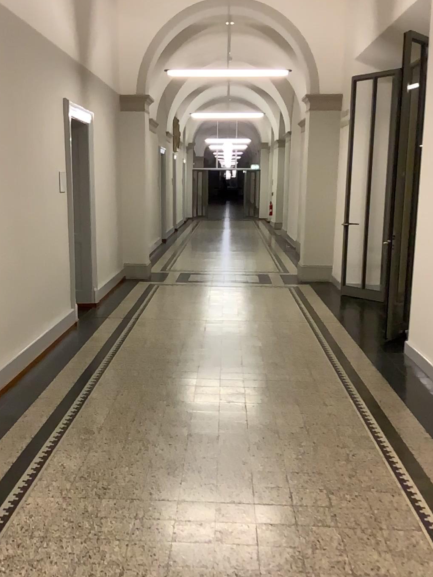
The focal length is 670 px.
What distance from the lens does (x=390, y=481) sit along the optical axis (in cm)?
390

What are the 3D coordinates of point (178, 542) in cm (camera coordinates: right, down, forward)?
(-18, 119, 315)

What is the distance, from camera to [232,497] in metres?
3.63

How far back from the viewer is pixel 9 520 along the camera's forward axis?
130 inches

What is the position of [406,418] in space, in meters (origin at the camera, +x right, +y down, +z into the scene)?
(1.31, 0.90, 4.72)

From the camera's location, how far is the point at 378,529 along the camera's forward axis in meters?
3.33

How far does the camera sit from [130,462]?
4025mm

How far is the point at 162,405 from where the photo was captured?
16.2 ft

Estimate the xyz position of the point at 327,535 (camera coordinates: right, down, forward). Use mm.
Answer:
(531, 1186, 3252)

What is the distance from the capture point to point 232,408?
495cm

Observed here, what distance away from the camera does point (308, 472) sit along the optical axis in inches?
157

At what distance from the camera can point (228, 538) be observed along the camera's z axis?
3.19 metres
